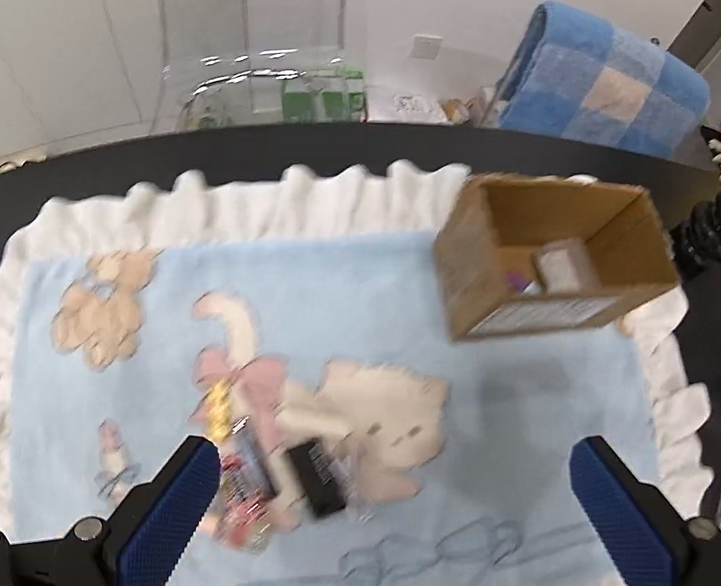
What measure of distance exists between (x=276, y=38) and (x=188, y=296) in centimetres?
96.7

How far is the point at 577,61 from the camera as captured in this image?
1.767 ft

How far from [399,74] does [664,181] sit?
907mm

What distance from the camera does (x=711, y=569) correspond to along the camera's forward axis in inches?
1.68

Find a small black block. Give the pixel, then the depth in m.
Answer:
(317, 479), 0.304 m

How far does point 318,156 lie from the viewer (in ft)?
1.44

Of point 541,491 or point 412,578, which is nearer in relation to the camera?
point 412,578

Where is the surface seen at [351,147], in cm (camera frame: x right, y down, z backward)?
(-1.1, -16.3, -44.9)

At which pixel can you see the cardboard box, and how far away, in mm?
(553, 266), 385 mm

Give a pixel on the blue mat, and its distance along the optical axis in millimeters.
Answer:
(522, 549), 295 millimeters

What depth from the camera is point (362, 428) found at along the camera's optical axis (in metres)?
0.33

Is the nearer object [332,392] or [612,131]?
[332,392]

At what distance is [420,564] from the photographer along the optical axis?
0.29 meters

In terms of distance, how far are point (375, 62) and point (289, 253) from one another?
39.18 inches

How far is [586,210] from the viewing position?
13.31 inches

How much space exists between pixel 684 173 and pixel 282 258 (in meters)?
0.65

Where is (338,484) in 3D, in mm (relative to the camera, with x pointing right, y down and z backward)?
(-19, 151, -307)

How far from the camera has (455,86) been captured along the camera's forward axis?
122.4 cm

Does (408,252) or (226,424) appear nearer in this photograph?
(226,424)

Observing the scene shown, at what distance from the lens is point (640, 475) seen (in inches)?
12.69
